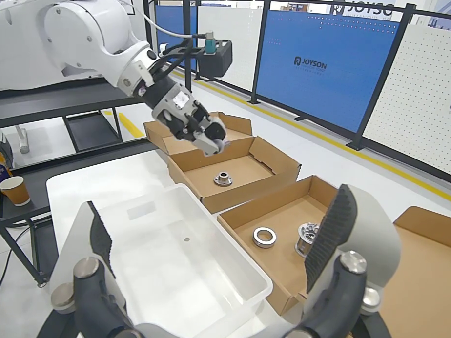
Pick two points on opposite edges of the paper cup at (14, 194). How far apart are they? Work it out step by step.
Physical size ≈ 10.7 cm
Endpoints: (9, 177), (19, 206)
Size in pixels = √((19 - 9)² + (206 - 177)²) = 31 px
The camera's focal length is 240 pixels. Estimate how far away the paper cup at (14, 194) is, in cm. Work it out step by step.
Distance = focal length · physical size / size in pixels = 240 · 10.7 / 31 = 82.8 cm
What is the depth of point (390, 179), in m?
1.577
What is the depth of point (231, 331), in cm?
35.7
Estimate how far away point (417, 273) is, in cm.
34.9
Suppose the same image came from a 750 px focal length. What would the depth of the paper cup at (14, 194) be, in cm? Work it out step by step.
Distance = focal length · physical size / size in pixels = 750 · 10.7 / 31 = 258.9 cm
